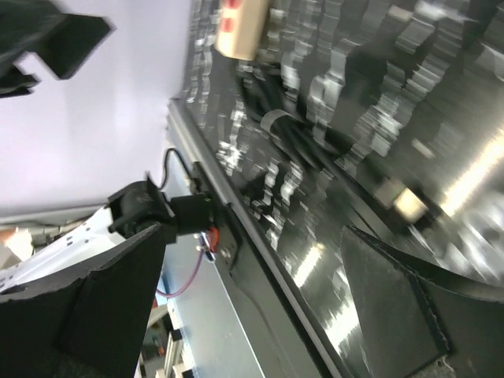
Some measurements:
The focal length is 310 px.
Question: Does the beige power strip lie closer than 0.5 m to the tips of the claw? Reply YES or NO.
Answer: YES

